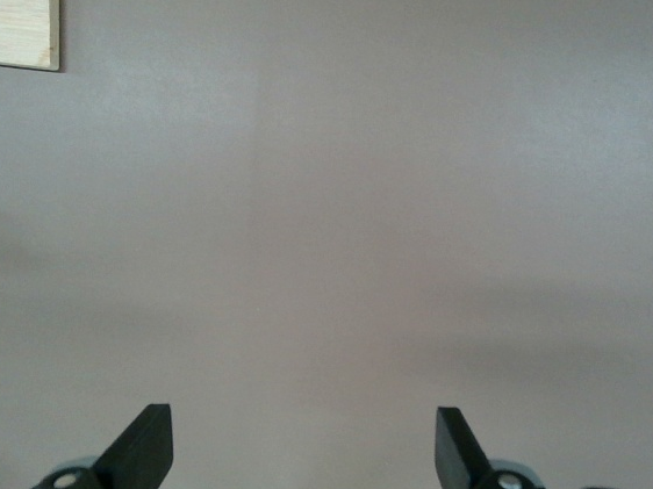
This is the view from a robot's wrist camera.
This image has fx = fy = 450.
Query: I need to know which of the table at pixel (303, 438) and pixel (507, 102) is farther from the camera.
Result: the table at pixel (303, 438)
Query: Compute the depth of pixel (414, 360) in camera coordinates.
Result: 57.7cm
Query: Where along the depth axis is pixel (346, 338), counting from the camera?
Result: 57.7cm
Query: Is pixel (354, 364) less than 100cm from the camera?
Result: yes
